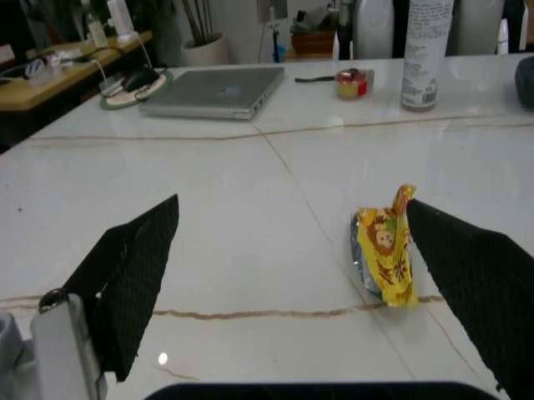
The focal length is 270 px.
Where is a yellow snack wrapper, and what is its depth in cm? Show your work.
Position in the image: (384, 251)
Opposite edges: (359, 246), (407, 245)
Span in the image = sqrt((407 - 359)**2 + (246 - 245)**2) = 48 px
Real span ~ 4.2 cm
Depth = focal length * real span / span in the image = 270 * 4.2 / 48 = 23.6 cm
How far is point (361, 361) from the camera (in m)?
0.220
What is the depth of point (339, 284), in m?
0.269
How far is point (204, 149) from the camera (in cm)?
49.8
